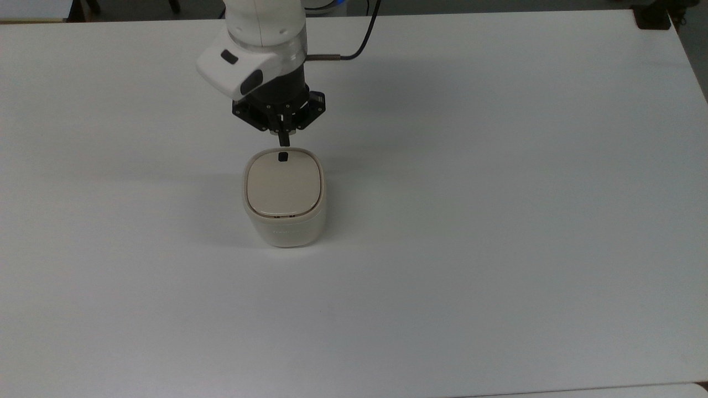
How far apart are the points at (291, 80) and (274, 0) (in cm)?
12.4
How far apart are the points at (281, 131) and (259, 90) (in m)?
0.12
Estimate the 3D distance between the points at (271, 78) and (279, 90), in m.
0.02
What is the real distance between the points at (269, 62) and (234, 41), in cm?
4.4
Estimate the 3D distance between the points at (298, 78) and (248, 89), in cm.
8.1
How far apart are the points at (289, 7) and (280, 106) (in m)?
0.18
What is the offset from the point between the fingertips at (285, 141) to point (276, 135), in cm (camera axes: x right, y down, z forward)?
-0.8, -0.7, -2.7
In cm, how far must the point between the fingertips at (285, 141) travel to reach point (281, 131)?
3.5
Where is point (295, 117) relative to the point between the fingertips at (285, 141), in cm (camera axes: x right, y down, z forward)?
2.1, -2.9, -4.4
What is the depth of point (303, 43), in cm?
55.7
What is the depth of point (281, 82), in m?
0.58
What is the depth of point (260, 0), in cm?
47.4
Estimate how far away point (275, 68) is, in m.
0.55
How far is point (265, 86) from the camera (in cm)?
58.7
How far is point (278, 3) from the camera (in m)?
0.48
